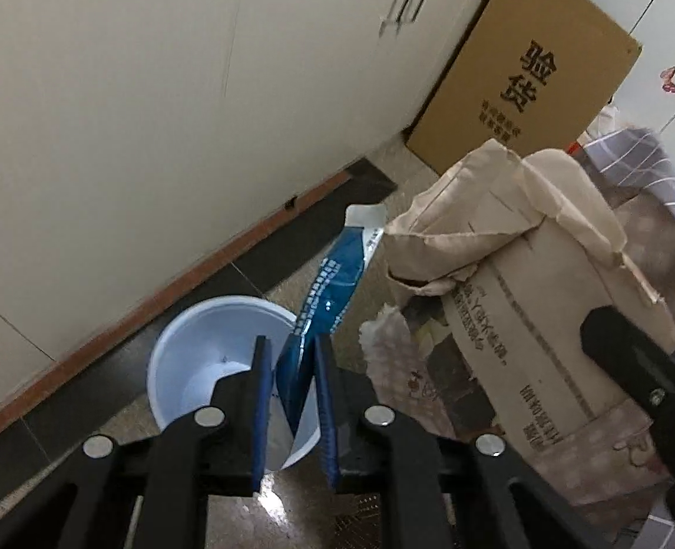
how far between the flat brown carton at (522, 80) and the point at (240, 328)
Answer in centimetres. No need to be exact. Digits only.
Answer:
98
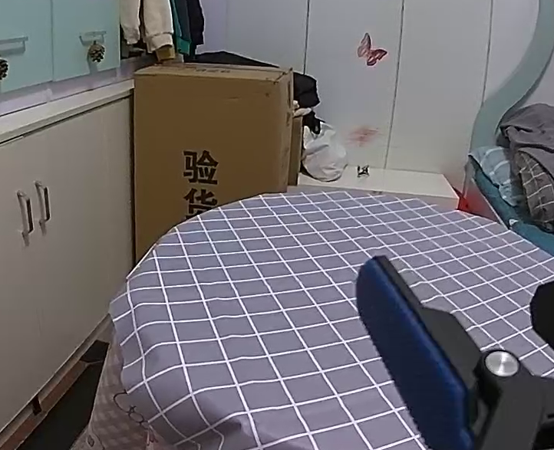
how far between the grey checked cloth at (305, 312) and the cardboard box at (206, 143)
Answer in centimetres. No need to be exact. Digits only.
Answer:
91
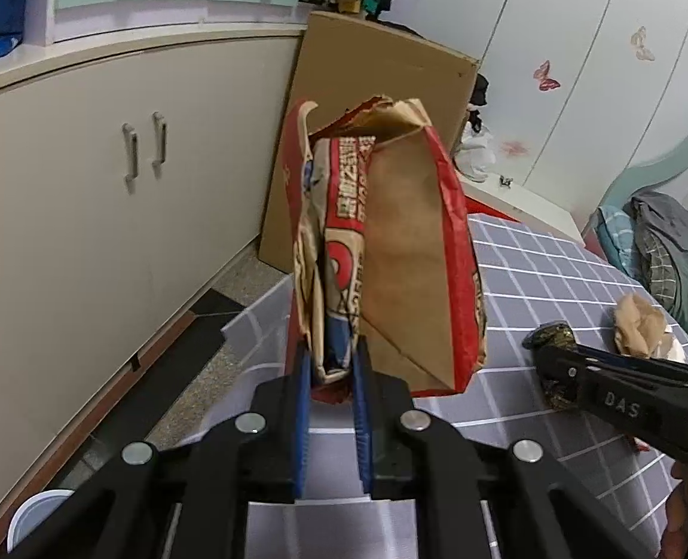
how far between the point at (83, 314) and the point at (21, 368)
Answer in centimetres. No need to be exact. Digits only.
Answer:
16
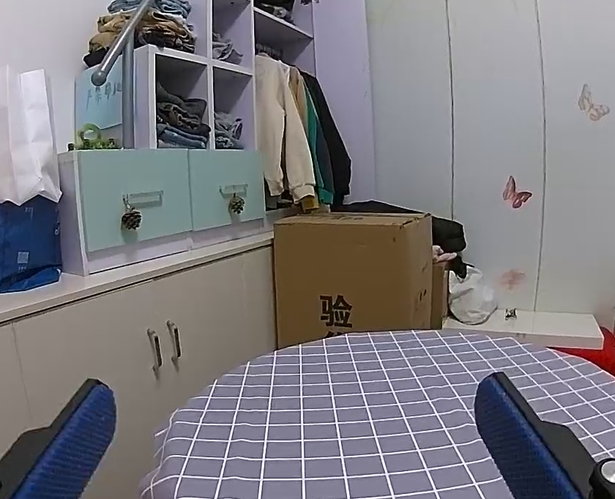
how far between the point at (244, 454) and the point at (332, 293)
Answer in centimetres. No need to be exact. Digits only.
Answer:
95
